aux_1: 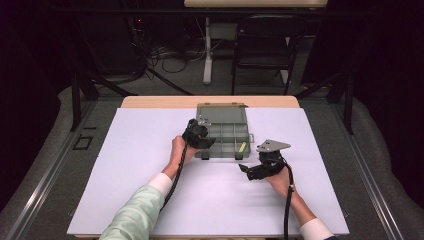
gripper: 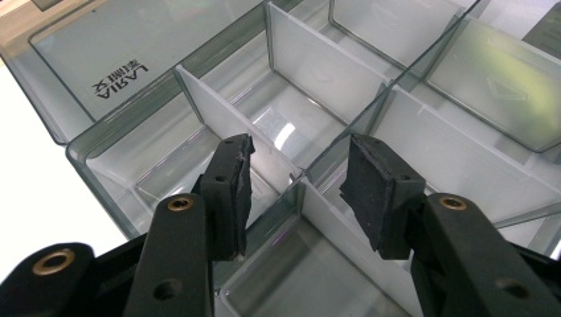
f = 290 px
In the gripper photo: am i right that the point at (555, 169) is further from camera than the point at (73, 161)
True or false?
True
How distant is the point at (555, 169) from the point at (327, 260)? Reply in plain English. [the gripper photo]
Measured point to point, the point at (327, 260) and the point at (555, 169) are 11.5 cm apart.
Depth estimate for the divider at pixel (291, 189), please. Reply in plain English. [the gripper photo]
The depth of the divider at pixel (291, 189) is 8.4 cm.
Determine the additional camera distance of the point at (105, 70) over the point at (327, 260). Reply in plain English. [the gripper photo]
How much farther the point at (105, 70) is than the point at (327, 260) from the camera: 4.7 cm.
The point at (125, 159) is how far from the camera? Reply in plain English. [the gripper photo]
Relative to the camera, the point at (125, 159) sits at a depth of 14.2 cm.
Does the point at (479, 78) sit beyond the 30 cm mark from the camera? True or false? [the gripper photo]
False
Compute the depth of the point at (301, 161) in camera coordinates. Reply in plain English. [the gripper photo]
From the lens, the point at (301, 161) is about 13.7 cm away.
